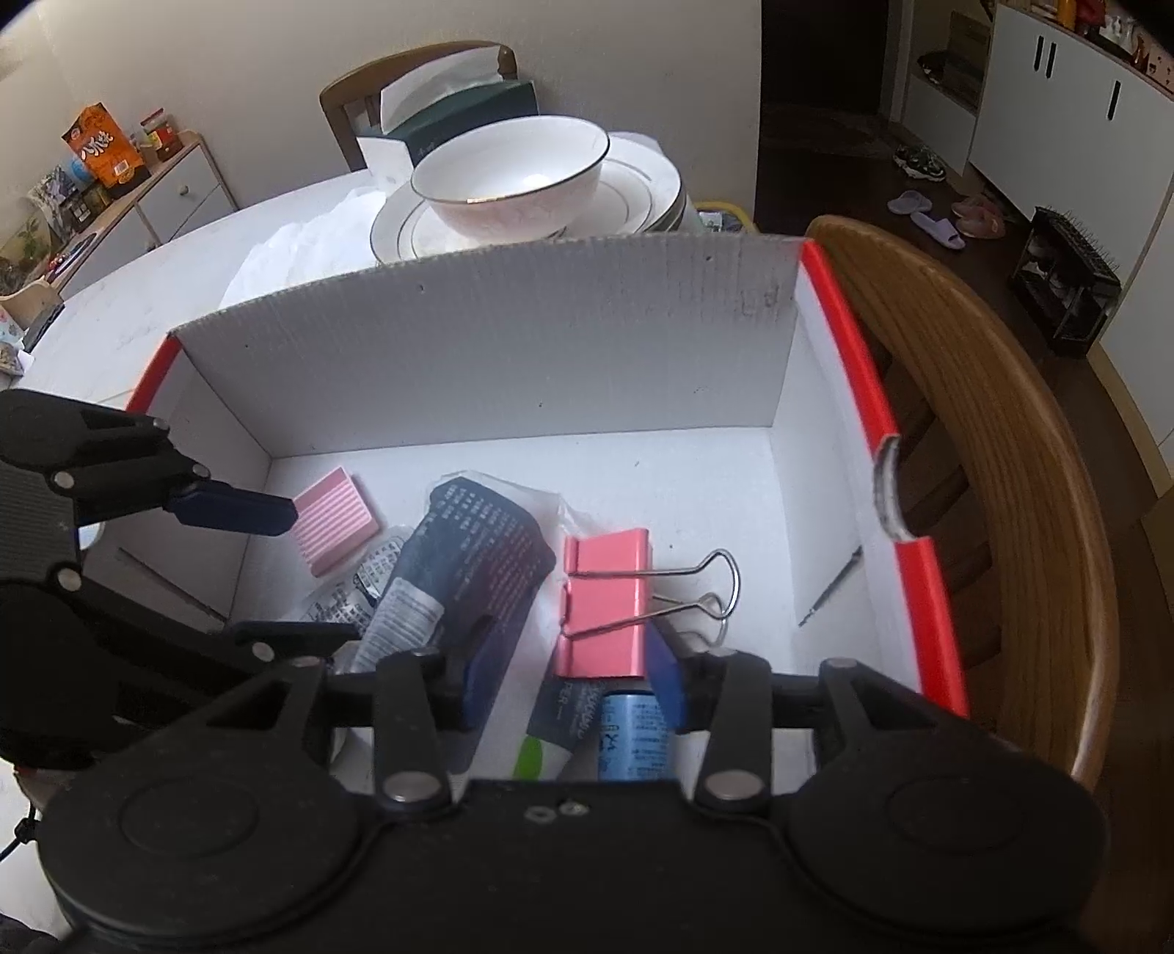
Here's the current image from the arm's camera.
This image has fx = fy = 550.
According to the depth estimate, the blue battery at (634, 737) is 0.171 metres from the camera.
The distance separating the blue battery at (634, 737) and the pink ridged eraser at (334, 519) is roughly 0.182 metres.
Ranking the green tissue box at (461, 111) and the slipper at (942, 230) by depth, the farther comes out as the slipper.
